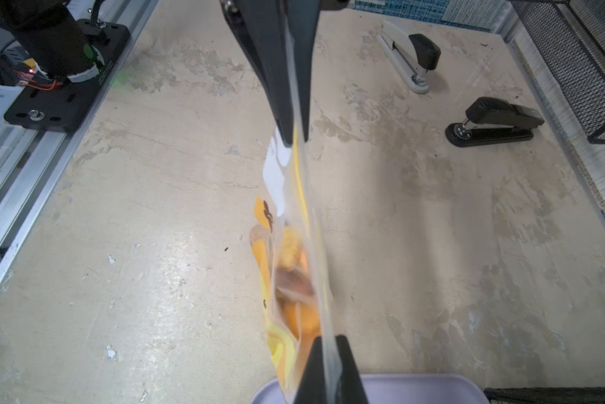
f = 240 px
> gripper to the black stapler at [498, 121]: go left or go right?
Right.
> The lilac tray at [424, 403] is to the right of the end effector, true?
Yes.
> How deep is the lilac tray at [424, 403] relative to the fingertips, in the gripper's pointing direction, in cm?
7.1 cm.
